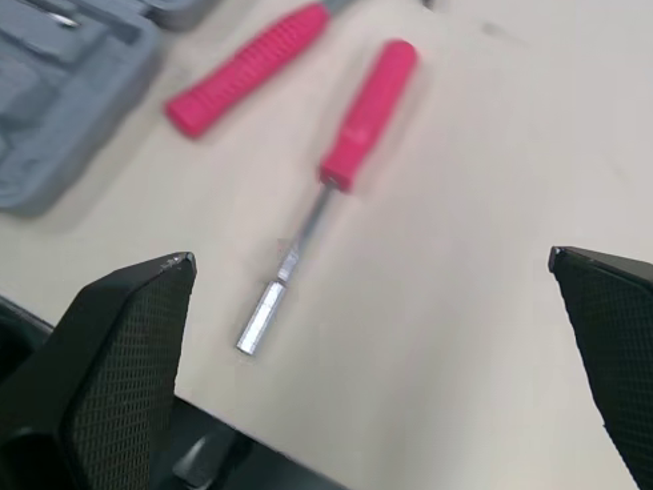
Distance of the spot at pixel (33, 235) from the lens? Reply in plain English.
That's 23.5 cm.
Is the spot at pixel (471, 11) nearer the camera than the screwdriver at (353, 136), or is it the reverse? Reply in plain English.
The screwdriver at (353, 136) is the nearer one.
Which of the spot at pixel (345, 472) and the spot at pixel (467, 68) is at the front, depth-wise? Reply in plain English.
The spot at pixel (345, 472) is closer.
